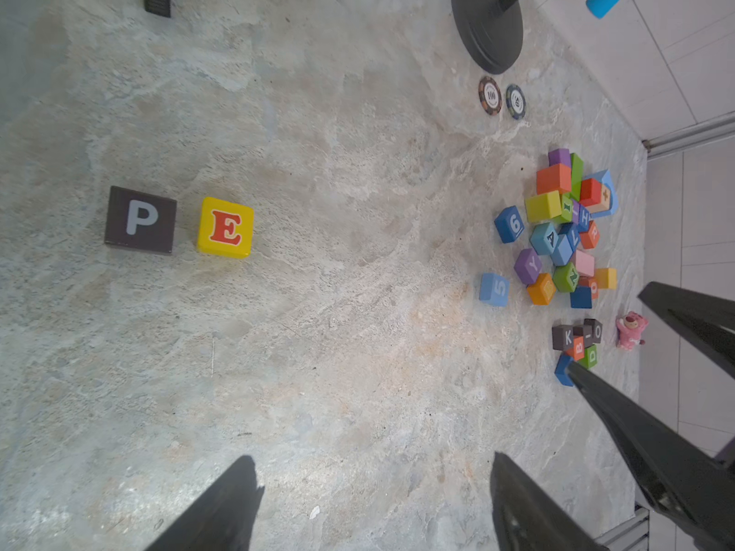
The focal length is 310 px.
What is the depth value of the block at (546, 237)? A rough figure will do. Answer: About 39 cm from the camera.
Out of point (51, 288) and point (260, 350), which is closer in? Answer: point (51, 288)
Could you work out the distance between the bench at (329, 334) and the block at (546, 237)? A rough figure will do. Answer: Around 31 cm.
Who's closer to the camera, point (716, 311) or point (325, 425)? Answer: Point (716, 311) sits closer.
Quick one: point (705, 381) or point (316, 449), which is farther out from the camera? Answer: The farther one is point (705, 381).
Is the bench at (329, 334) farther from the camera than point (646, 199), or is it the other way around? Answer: Point (646, 199), it's more distant.
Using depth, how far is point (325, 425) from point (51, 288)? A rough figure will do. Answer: ~18 cm
